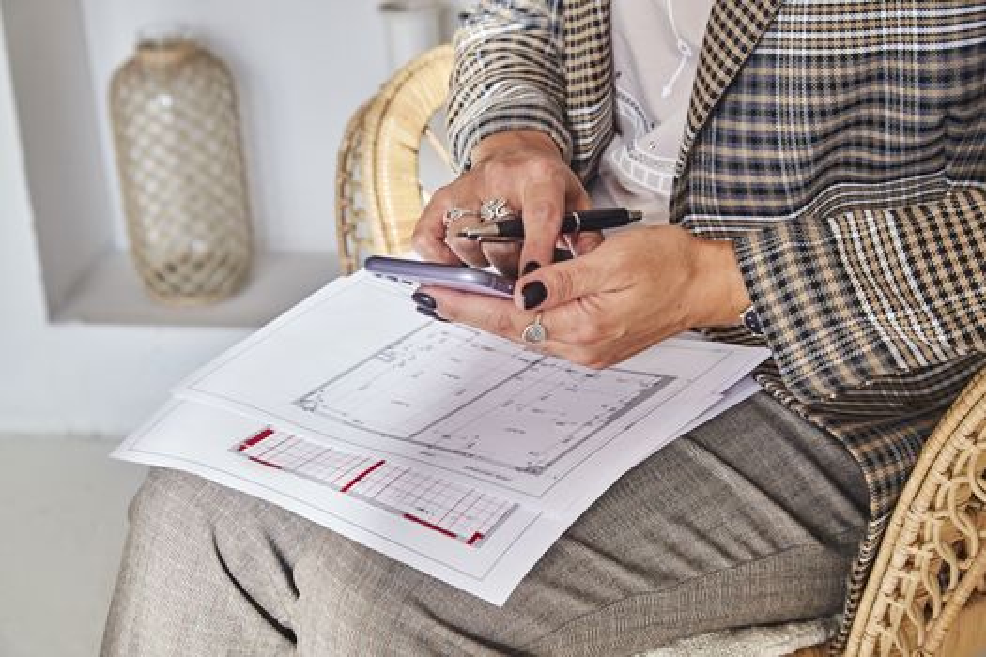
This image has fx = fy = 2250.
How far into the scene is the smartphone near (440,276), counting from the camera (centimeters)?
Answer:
157.6
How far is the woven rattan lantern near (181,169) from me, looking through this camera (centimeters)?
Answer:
291.5
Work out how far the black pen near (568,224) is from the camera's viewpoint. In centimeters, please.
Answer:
165.9
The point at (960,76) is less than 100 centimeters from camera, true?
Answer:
no
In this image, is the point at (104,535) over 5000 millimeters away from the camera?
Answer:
no
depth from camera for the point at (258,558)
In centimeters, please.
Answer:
157.3
